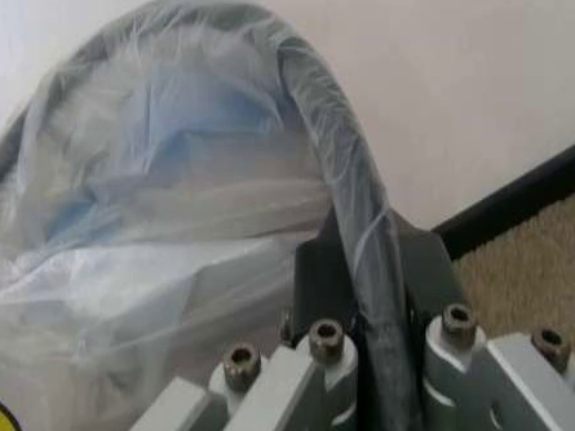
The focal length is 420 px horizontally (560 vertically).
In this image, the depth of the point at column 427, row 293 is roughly 9.6 cm.
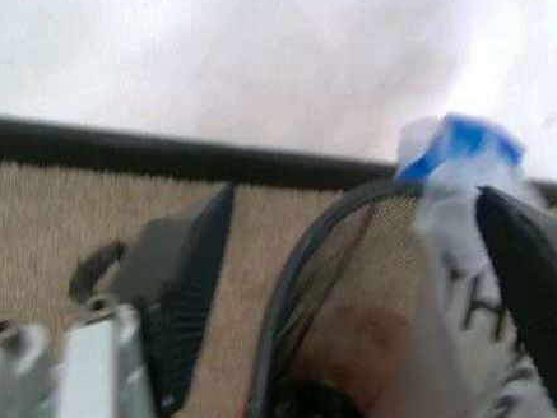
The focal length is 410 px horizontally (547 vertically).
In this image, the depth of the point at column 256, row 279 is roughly 50.4 cm.
